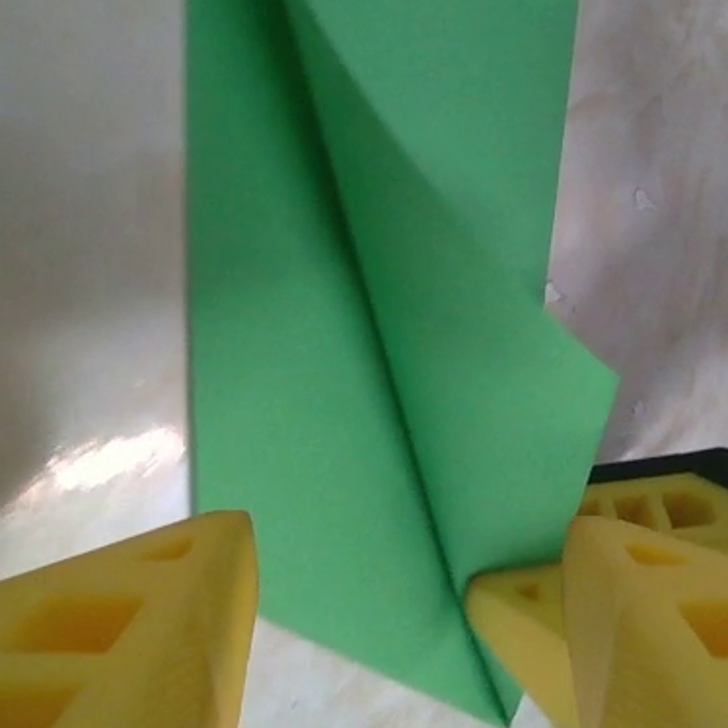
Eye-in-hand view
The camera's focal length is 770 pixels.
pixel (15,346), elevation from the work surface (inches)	0.0
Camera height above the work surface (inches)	3.7
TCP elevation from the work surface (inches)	1.6
